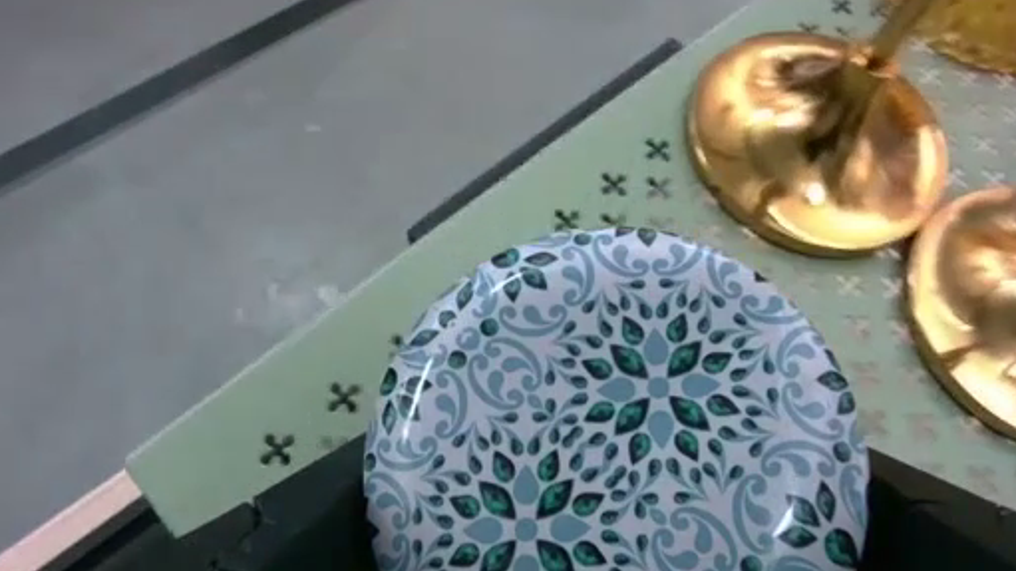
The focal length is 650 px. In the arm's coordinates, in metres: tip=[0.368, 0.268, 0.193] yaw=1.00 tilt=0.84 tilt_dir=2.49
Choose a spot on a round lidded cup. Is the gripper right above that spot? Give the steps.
Round lidded cup: pixel (617, 462)
Going straight down, the gripper lands at: (604, 449)
Offset right in the image ≈ -0.003 m
Offset up in the image ≈ -0.012 m
Image right, in the arm's axes = (cos(yaw), sin(yaw)) = (cos(1.00), sin(1.00)) = (0.540, 0.841)
Image up, in the arm's axes = (-sin(yaw), cos(yaw)) = (-0.841, 0.540)
Move = offset right * image right + offset up * image up = -0.003 * (0.540, 0.841) + (-0.012) * (-0.841, 0.540) = (0.008, -0.009) m
New position = tip + move = (0.368, 0.268) + (0.008, -0.009) = (0.376, 0.259) m
Length of the move = sqrt(0.008^2 + (-0.009)^2) = 0.012 m
Lined up (within 0.02 m)? 0.012 < 0.02, so yes
